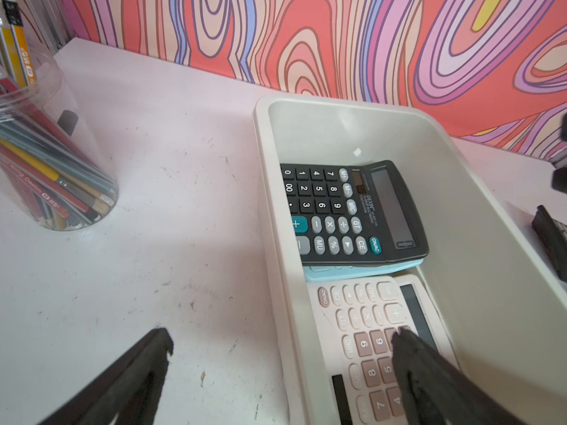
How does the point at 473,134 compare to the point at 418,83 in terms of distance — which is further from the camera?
the point at 473,134

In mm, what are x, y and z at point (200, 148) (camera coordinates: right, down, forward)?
(-127, -91, 358)

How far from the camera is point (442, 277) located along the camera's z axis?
10.23 inches

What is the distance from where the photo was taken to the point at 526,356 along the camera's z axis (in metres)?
0.197

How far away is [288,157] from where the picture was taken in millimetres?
276

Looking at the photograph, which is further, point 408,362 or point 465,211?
point 465,211

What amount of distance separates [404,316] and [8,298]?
382 mm

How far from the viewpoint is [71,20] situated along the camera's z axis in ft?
1.380

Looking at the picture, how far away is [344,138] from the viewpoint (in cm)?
27.3

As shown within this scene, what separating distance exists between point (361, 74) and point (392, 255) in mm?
413

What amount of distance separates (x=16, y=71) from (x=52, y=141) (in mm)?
49

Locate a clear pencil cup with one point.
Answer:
(21, 147)

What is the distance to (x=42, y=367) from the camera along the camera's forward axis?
0.195 metres

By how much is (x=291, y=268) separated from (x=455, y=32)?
560 mm

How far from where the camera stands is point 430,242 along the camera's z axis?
27.0 cm

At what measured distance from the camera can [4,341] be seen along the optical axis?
7.75 inches

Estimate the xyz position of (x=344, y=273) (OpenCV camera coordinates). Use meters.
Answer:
(0.063, 0.059, 0.248)

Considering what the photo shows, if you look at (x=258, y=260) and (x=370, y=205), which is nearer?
(x=370, y=205)
